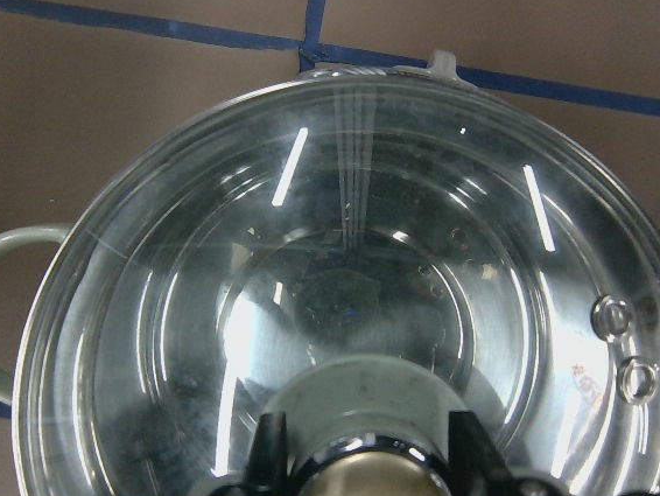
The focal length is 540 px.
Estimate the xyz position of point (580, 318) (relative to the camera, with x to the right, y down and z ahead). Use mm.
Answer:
(94, 26, 203)

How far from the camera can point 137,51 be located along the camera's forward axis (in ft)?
1.011

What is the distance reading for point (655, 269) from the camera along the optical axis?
18.2cm

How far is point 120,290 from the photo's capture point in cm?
19.6

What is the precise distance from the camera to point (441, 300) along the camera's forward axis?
0.235 meters

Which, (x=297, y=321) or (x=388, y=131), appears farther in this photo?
(x=297, y=321)

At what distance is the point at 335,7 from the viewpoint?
1.007 feet

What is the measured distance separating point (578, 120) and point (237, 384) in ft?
0.797

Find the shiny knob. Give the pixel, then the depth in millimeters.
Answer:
[362, 489], 127 millimeters

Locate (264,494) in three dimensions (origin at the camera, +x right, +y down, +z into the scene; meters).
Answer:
(-0.014, 0.053, 0.116)

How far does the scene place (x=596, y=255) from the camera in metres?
0.191

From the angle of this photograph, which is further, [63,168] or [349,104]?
[63,168]

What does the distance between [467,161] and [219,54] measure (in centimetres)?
17.9

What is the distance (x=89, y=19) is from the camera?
305mm

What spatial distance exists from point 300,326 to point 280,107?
0.307 ft

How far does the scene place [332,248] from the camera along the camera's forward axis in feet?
0.726

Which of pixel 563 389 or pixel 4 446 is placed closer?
pixel 563 389

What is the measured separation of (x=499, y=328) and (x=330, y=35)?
0.621 feet
